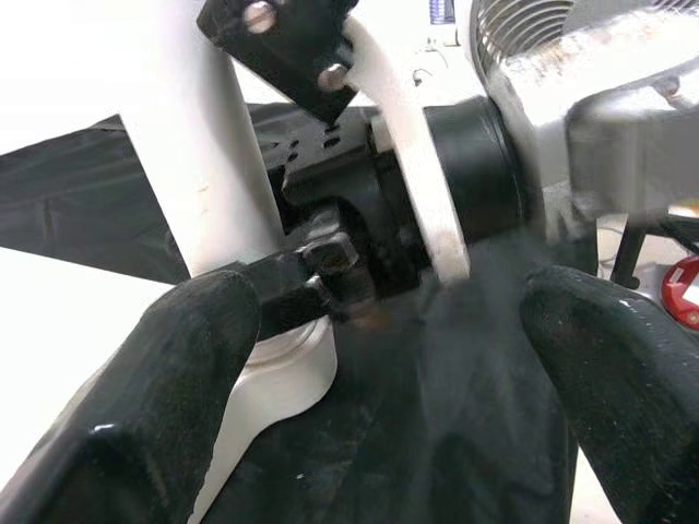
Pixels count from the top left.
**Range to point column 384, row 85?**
roughly 0.103 m

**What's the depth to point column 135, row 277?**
roughly 0.263 m

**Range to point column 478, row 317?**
roughly 0.224 m

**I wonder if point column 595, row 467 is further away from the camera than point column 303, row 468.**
no

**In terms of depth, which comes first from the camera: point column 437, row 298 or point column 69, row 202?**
point column 437, row 298

